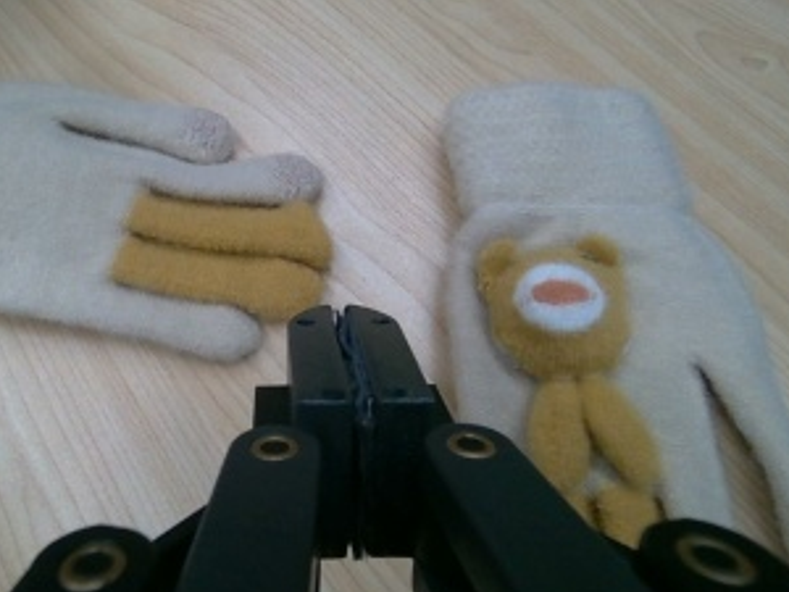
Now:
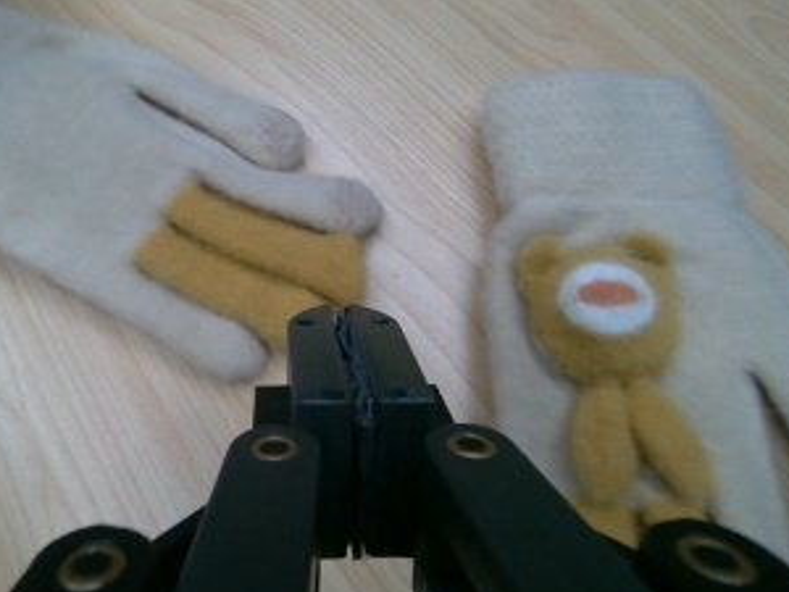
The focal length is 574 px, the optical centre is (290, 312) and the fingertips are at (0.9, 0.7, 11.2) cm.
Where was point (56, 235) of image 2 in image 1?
[27, 274]
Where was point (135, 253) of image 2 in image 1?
[110, 270]
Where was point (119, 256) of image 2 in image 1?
[96, 276]
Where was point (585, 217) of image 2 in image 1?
[540, 221]
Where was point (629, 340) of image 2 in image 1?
[581, 337]
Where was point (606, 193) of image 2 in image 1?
[560, 198]
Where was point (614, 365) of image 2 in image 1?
[567, 360]
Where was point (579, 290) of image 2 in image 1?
[533, 290]
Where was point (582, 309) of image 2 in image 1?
[536, 307]
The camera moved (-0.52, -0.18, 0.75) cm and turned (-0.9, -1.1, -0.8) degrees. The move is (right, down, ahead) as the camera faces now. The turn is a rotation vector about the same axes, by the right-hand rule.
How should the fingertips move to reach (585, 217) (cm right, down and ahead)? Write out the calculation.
Same point in image 1: (540, 221)
Lens distortion: small
Corrected for the turn = (540, 221) rotated by (0.9, 1.1, 0.8) degrees = (555, 215)
Parallax in x = 555 − 585 = -30 px
Pixels from centre = 555 − 290 = 265 px
Depth = (focal length × move right − pixels from centre × move ahead) ÷ parallax = (574 × (-0.52) − 265 × 0.75) ÷ (-30) = (-298.48 − 198.75) ÷ (-30) = -497.23 ÷ (-30) = 16.6 cm
Right of the camera = (x − centre x) × depth ÷ focal length = (585 − 290) × 16.6 ÷ 574 = 8.5 cm
Down from the camera = (y − centre y) × depth ÷ focal length = (217 − 312) × 16.6 ÷ 574 = -2.7 cm
Offset = (right, down, depth) − fingertips = (8.5, -2.7, 16.6) − (0.9, 0.7, 11.2) = (7.6, -3.4, 5.4) cm
Would closing now pinch that exact spot? no
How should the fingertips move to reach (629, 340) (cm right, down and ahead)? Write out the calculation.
Same point in image 1: (581, 337)
Lens distortion: small
Corrected for the turn = (581, 337) rotated by (0.9, 1.1, 0.8) degrees = (594, 332)
Parallax in x = 594 − 629 = -35 px
Pixels from centre = 594 − 290 = 304 px
Depth = (focal length × move right − pixels from centre × move ahead) ÷ parallax = (574 × (-0.52) − 304 × 0.75) ÷ (-35) = (-298.48 − 228) ÷ (-35) = -526.48 ÷ (-35) = 15.0 cm
Right of the camera = (x − centre x) × depth ÷ focal length = (629 − 290) × 15.0 ÷ 574 = 8.9 cm
Down from the camera = (y − centre y) × depth ÷ focal length = (340 − 312) × 15.0 ÷ 574 = 0.7 cm
Offset = (right, down, depth) − fingertips = (8.9, 0.7, 15.0) − (0.9, 0.7, 11.2) = (8.0, 0.0, 3.8) cm
Would closing now pinch that exact spot? no
